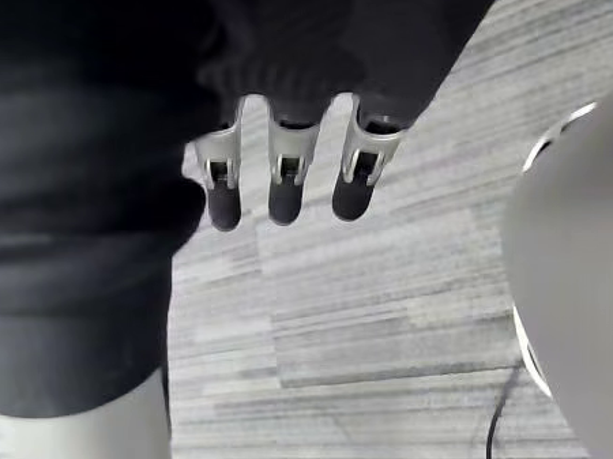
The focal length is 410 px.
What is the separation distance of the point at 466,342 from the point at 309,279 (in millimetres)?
247

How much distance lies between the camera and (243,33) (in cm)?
6.7

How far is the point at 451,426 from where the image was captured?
57.0 centimetres

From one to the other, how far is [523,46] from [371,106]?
1.900 ft

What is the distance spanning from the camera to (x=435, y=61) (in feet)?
0.29

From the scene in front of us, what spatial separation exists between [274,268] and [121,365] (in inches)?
25.44

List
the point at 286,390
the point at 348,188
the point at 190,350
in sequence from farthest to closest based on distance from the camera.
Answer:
1. the point at 190,350
2. the point at 286,390
3. the point at 348,188

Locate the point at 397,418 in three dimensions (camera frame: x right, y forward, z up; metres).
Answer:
(0.134, 0.599, -0.281)

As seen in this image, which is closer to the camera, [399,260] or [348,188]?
[348,188]

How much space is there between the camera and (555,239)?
110mm

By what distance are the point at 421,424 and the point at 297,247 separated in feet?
1.07

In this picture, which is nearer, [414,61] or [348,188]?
[414,61]

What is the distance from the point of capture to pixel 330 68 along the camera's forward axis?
3.35 inches

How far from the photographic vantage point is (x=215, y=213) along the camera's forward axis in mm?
172

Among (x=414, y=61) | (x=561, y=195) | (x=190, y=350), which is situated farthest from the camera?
(x=190, y=350)

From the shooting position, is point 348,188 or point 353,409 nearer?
point 348,188

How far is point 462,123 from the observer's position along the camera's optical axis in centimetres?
60.4

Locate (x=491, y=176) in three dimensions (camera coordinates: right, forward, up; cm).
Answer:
(24.3, 58.1, 6.8)

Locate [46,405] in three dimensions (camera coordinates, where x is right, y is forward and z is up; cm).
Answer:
(-3.9, 5.6, -2.6)

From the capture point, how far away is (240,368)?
711mm

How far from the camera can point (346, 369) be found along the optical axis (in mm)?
636

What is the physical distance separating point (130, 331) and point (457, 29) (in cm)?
7.9

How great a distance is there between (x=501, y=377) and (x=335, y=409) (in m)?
0.24
